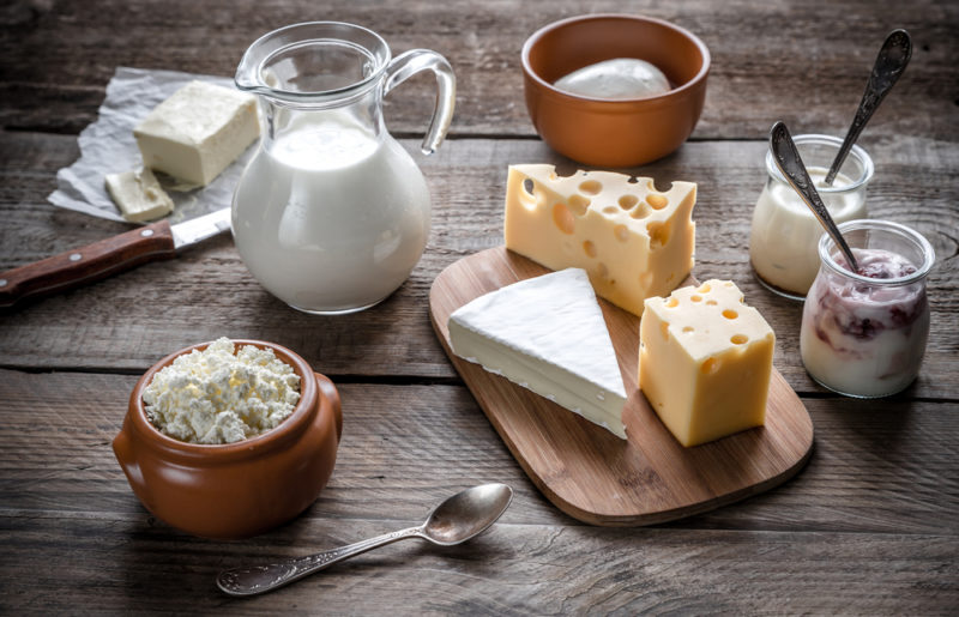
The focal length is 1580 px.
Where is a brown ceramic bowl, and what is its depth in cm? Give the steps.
Pixel: (235, 467)
Edge pixels: (130, 484), (338, 439)
Size in pixels = √((338 - 130)² + (484 - 439)²) = 213 px
Physical size ≈ 10.4 cm
Depth = focal length · physical size / size in pixels = 1580 · 10.4 / 213 = 77.1 cm
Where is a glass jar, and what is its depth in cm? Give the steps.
Pixel: (868, 310)
Edge pixels: (849, 395), (887, 221)
Size in pixels = √((887 - 849)² + (395 - 221)²) = 178 px
Physical size ≈ 9.7 cm
Depth = focal length · physical size / size in pixels = 1580 · 9.7 / 178 = 86.1 cm
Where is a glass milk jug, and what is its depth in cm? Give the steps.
Pixel: (333, 168)
Edge pixels: (329, 314), (336, 24)
Size in pixels = √((336 - 329)² + (314 - 24)²) = 290 px
Physical size ≈ 16.4 cm
Depth = focal length · physical size / size in pixels = 1580 · 16.4 / 290 = 89.4 cm
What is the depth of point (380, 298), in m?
0.947
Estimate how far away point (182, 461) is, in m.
0.752
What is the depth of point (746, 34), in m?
1.235
